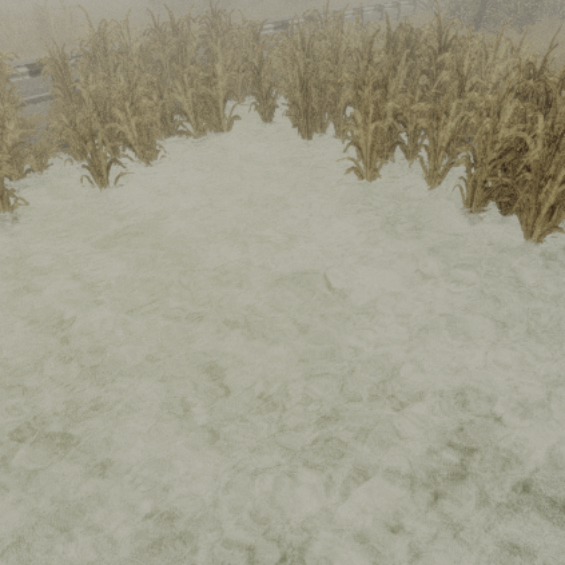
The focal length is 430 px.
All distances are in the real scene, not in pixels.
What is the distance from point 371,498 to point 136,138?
7364mm

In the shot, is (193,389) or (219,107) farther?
(219,107)

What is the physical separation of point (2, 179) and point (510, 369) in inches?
294

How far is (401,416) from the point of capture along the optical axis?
157 inches

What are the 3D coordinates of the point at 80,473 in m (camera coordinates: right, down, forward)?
(-1.80, 1.71, 3.65)

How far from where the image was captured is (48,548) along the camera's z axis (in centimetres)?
313

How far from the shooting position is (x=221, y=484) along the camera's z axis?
3542mm

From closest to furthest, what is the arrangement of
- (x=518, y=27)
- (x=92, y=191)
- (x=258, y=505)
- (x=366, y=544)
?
(x=366, y=544) → (x=258, y=505) → (x=92, y=191) → (x=518, y=27)

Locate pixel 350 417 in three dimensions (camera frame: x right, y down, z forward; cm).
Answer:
(65, 131, 404)

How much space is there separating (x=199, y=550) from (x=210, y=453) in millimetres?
842

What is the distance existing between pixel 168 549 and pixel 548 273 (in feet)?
17.1

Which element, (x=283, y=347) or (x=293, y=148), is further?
(x=293, y=148)

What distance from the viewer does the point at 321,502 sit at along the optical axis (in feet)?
11.1

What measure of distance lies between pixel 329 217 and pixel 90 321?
157 inches

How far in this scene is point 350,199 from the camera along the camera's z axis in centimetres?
751

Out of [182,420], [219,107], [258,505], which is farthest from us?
[219,107]

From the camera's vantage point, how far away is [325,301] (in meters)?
5.43

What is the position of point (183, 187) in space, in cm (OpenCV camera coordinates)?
(-199, -187, 870)

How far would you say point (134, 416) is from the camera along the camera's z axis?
13.6ft

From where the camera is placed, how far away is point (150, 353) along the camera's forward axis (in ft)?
16.0

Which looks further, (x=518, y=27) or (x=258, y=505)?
(x=518, y=27)

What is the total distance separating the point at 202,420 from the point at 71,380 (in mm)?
1625

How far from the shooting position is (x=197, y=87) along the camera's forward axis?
9198 millimetres
